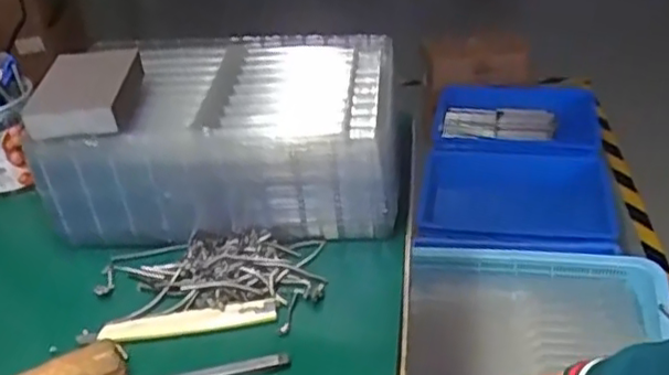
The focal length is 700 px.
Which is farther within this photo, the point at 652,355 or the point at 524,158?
the point at 524,158

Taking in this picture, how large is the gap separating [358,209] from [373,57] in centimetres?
14.2

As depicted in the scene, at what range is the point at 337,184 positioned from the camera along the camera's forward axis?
20.57 inches

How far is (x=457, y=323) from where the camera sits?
0.858 m

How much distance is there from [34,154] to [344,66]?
25.9 cm

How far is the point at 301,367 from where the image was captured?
0.458 m

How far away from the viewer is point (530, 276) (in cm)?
88.3

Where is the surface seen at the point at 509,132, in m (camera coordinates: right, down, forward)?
(0.458, -0.143, 1.827)

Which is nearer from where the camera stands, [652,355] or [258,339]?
[652,355]

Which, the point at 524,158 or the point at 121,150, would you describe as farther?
the point at 524,158

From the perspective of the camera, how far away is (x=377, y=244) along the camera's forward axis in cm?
55.0

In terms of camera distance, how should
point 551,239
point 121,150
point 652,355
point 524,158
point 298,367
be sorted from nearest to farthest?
1. point 652,355
2. point 298,367
3. point 121,150
4. point 551,239
5. point 524,158

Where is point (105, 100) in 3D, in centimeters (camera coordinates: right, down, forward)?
(-16.6, -6.3, 51.1)

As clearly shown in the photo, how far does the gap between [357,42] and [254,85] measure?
3.85 inches

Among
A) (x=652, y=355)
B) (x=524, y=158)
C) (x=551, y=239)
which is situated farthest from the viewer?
(x=524, y=158)

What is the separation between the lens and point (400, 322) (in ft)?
1.582

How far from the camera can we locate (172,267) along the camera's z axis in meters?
0.541

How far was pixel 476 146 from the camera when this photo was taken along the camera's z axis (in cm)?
160.1

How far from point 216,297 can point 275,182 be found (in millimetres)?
96

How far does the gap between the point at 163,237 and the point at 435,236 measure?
86.0cm

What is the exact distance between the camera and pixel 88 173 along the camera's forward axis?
1.732 ft

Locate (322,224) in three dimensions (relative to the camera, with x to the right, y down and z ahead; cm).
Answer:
(-0.9, 2.9, 54.9)

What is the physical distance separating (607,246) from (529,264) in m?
0.504
